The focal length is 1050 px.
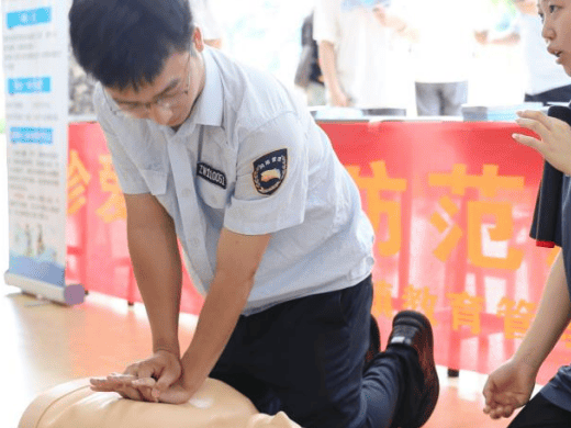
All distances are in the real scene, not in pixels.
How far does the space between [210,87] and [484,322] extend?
115 centimetres

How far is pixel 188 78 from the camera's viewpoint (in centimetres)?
151

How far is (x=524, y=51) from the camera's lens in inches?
146

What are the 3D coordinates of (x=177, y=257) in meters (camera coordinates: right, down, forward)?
(-0.19, 0.08, 1.84)

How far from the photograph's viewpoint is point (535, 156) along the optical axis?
7.59 ft

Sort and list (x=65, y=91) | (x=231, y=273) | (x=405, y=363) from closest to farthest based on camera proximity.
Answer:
(x=231, y=273), (x=405, y=363), (x=65, y=91)

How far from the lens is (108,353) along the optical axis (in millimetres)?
2798

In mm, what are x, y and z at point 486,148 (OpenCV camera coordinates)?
(466, -151, 2419)

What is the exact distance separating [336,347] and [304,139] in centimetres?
39

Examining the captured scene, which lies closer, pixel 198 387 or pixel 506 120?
pixel 198 387

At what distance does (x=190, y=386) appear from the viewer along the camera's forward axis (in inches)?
65.5

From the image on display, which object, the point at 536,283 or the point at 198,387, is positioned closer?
the point at 198,387

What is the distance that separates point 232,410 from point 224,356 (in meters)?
0.24

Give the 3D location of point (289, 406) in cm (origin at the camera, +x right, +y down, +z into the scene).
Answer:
(1, 33, 181)

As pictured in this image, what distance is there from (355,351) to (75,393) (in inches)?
19.2

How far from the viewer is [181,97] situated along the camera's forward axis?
151 cm

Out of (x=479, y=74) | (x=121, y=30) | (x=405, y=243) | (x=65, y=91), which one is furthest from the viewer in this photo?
(x=479, y=74)

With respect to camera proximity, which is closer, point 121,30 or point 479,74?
point 121,30

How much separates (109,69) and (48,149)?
2132 millimetres

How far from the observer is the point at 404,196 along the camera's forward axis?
2645 mm

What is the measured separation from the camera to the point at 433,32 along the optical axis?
4.49 metres

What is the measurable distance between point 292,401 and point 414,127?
99 cm

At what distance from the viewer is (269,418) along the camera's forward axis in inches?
61.4
